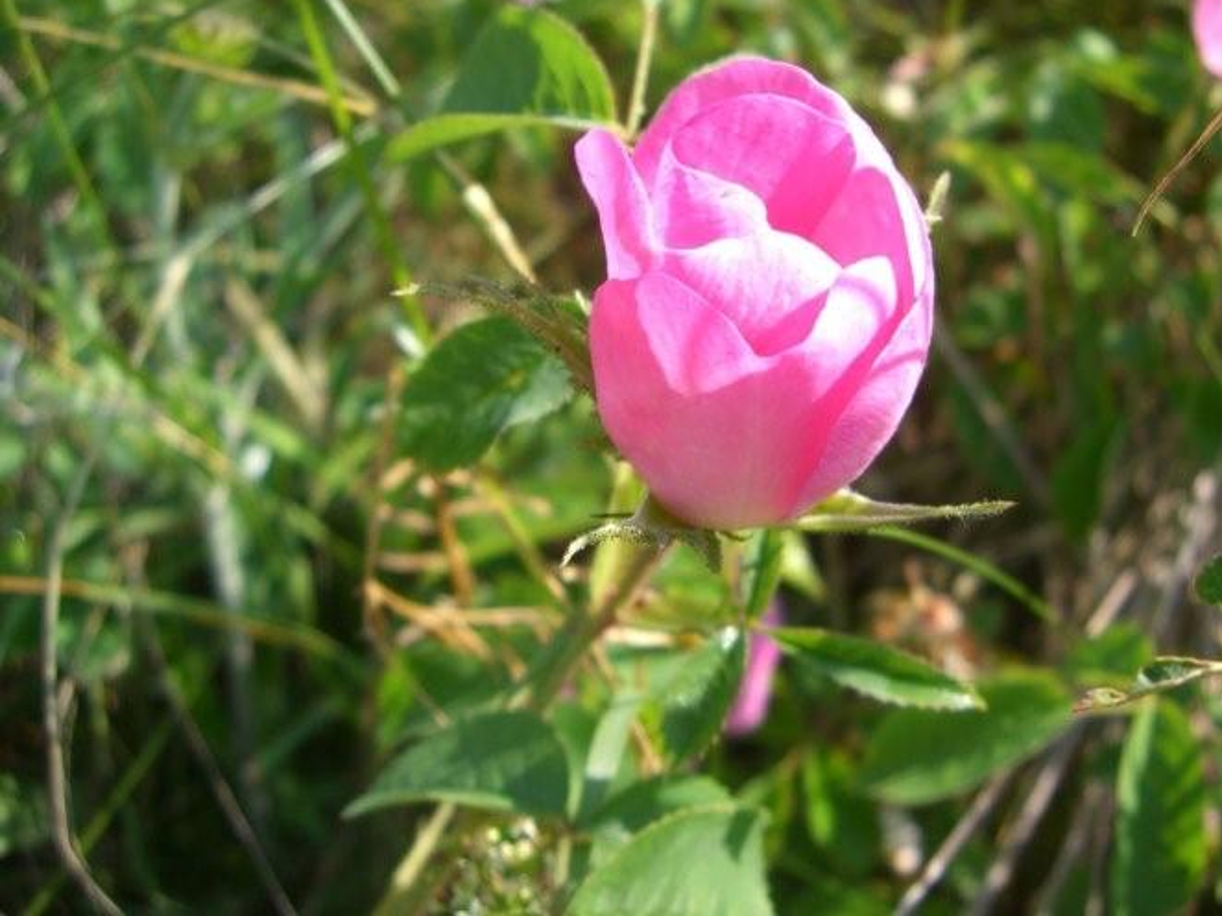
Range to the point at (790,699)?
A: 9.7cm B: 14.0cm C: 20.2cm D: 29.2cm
D: 29.2cm
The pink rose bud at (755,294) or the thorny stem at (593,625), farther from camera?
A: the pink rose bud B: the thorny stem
B: the thorny stem
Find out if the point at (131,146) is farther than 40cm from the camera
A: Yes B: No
B: No
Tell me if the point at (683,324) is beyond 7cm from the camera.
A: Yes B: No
A: Yes
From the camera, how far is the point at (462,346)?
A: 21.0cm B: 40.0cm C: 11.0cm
A: 21.0cm
